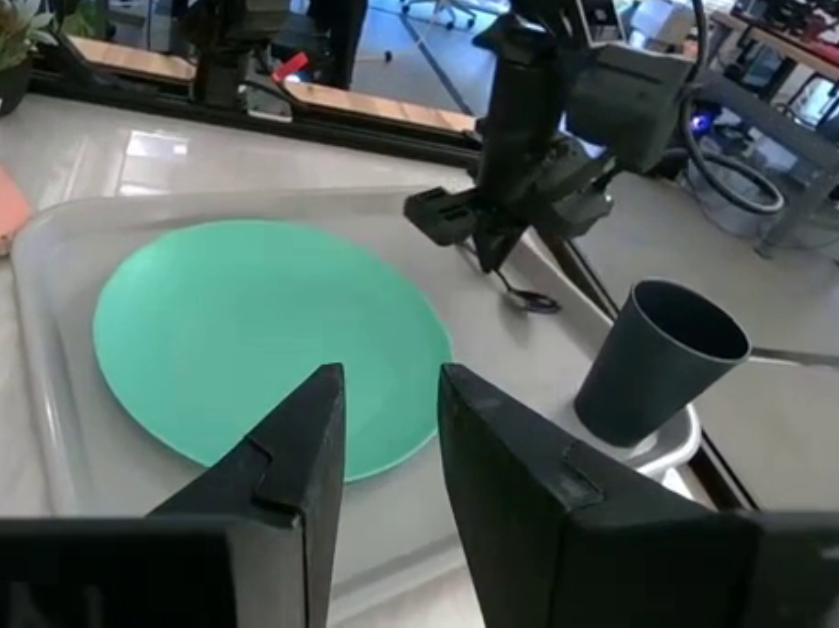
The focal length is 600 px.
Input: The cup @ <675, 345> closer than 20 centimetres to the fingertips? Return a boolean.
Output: False
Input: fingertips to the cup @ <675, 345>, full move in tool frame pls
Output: 18.8 centimetres right, 10.2 centimetres down, 23.3 centimetres forward
